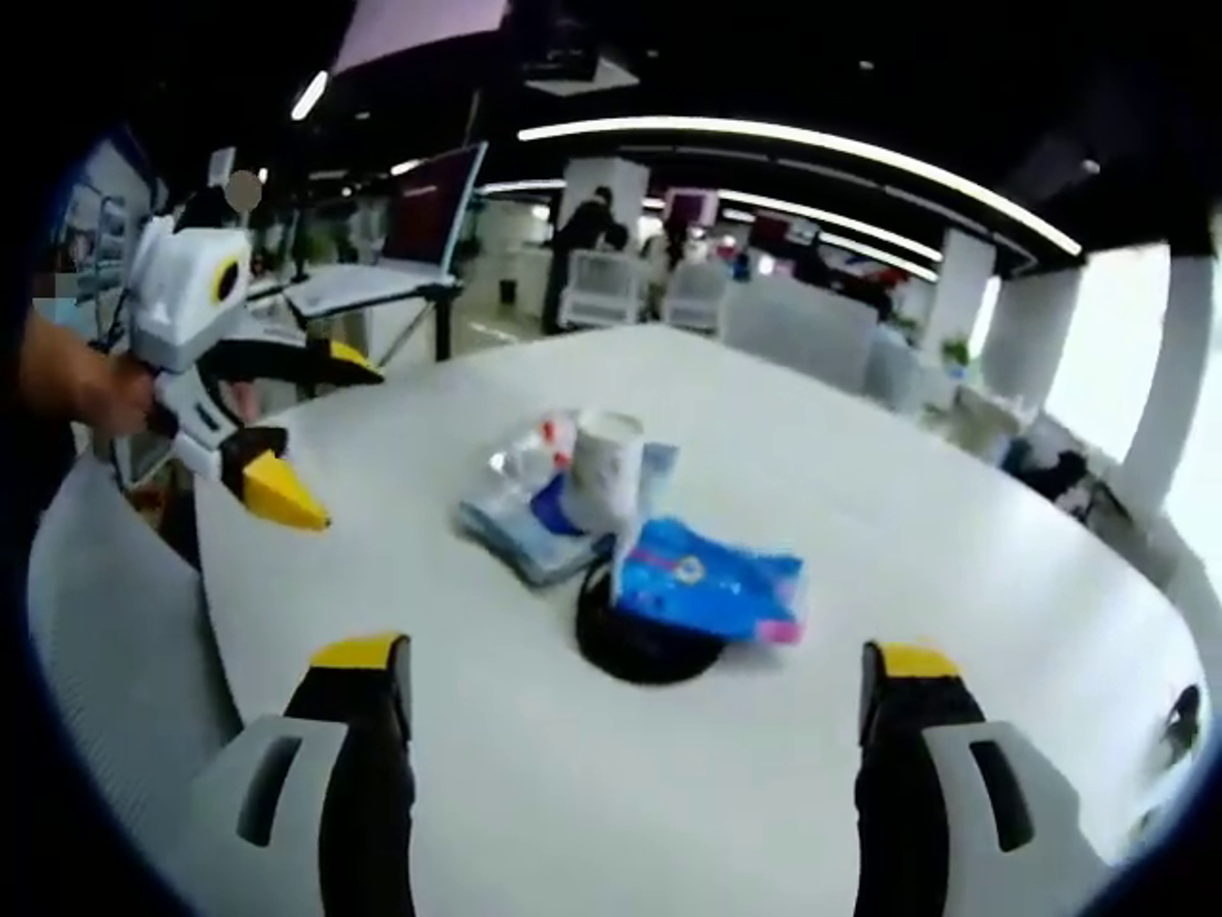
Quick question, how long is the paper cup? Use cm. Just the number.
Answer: 9.6
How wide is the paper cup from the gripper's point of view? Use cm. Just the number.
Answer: 5.5
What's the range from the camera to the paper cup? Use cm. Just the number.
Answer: 30.9
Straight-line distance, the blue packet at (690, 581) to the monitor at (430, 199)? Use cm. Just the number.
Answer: 74.9
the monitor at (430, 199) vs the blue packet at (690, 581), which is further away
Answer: monitor
